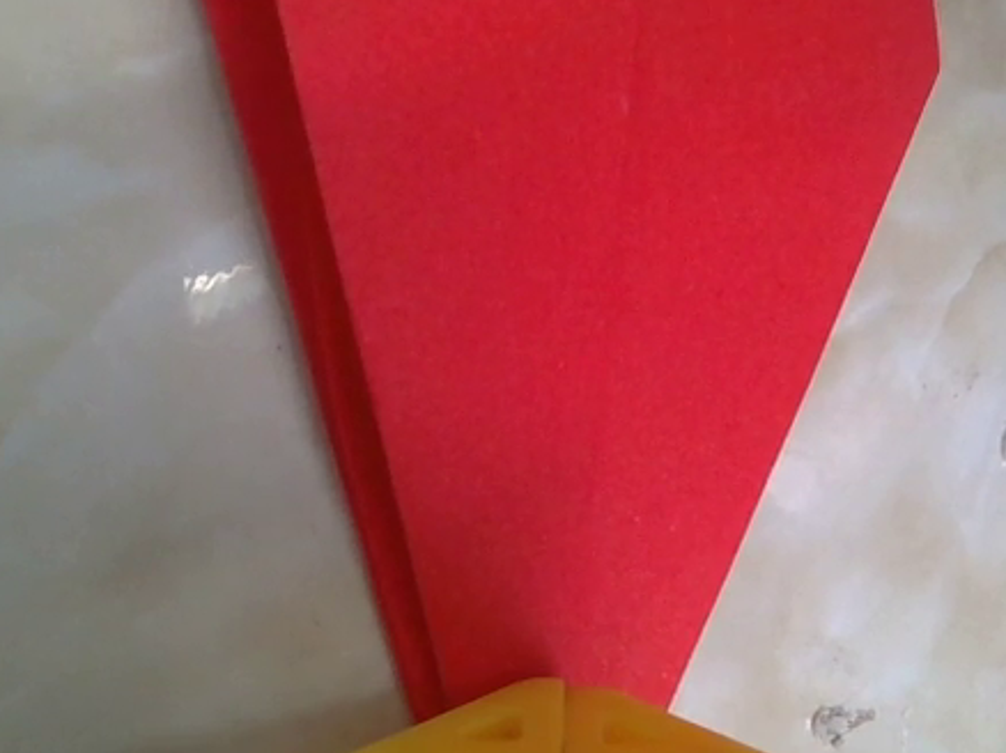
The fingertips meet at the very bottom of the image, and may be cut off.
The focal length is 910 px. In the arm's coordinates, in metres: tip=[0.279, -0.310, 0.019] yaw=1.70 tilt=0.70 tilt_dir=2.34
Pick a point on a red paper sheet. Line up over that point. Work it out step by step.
Red paper sheet: at (577, 104)
Where the gripper would land: (547, 717)
Gap right in the picture ≈ 0.002 m
Gap up in the picture ≈ 0.064 m
Picture right, in the arm's axes = (cos(yaw), sin(yaw)) = (cos(1.70), sin(1.70)) = (-0.129, 0.992)
Picture up, in the arm's axes = (-sin(yaw), cos(yaw)) = (-0.992, -0.129)
Move = gap right × picture right + gap up × picture up = 0.002 × (-0.129, 0.992) + 0.064 × (-0.992, -0.129) = (-0.064, -0.006) m
New position = tip + move = (0.279, -0.310) + (-0.064, -0.006) = (0.215, -0.316) m
Distance to move = √((-0.064)² + (-0.006)²) = 0.064 m
Lined up already (within 0.02 m)? 0.064 ≥ 0.02, so no
